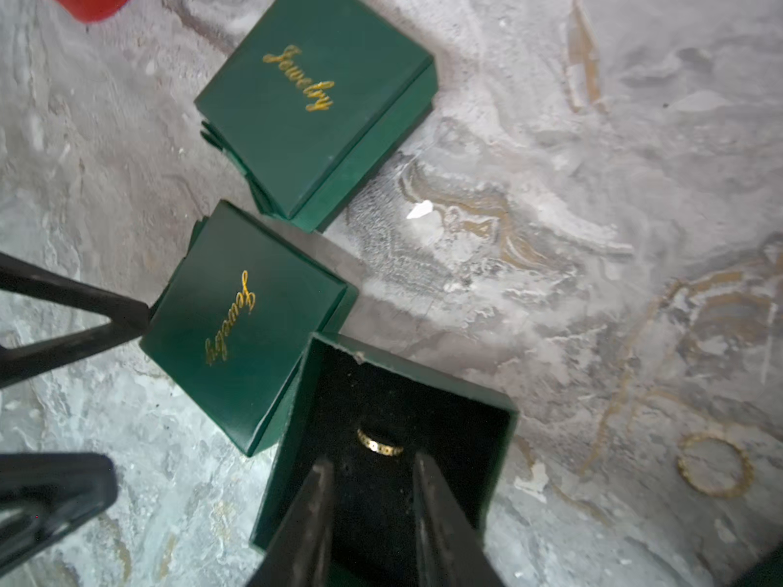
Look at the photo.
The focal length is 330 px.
How far do I shift left or right to line up with the box at (319, 94)? -> 1.0 inches left
3 inches forward along the gripper axis — would that still leave it short of the box at (319, 94)? -> Yes
What side-to-side motion aligns the claw with the marble? -> 3.9 inches right
Tell me whether the marble is above or below the gripper axis in the wrist view, and how far. -> 1.4 inches up
What's the along-axis gap between the gripper tips and the marble? -> 2.4 inches
